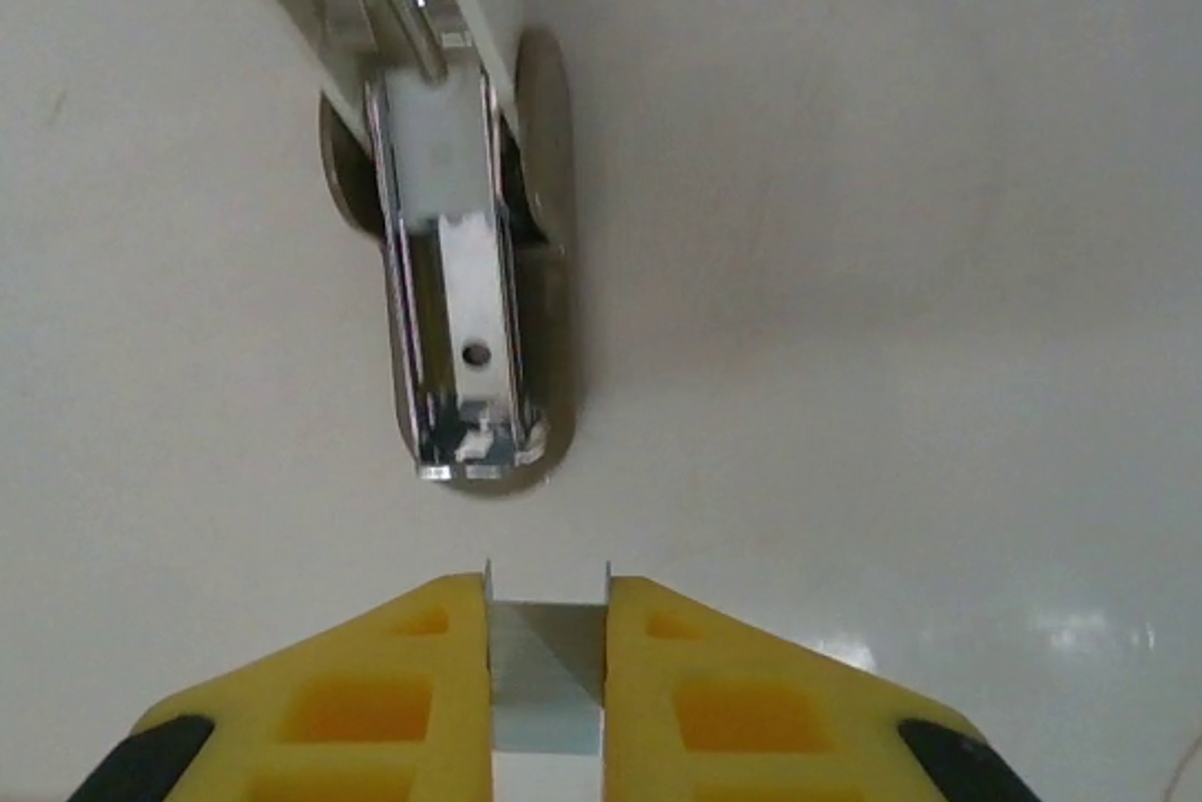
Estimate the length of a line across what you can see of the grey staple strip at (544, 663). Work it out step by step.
True size: about 1.6 cm
Opposite edges: (541, 753), (547, 604)
Size in pixels = sqrt((547 - 541)^2 + (753 - 604)^2) = 149 px
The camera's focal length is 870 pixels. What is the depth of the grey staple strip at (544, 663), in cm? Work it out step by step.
Depth = focal length * true size / size in pixels = 870 * 1.6 / 149 = 9.3 cm
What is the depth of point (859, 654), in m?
0.131
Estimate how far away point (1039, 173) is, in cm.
11.4
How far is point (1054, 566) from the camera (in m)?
0.122
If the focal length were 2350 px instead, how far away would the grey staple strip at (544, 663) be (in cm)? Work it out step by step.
Depth = focal length * true size / size in pixels = 2350 * 1.6 / 149 = 25.2 cm
